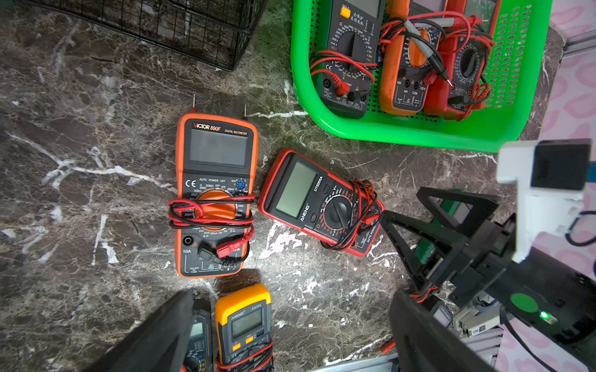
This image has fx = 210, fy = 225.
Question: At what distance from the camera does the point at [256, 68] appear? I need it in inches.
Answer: Looks like 10.1 inches.

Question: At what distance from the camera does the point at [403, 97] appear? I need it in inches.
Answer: Looks like 11.6 inches.

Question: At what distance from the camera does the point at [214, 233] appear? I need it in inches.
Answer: Looks like 9.0 inches.

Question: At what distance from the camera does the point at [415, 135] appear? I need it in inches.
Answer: Looks like 9.3 inches.

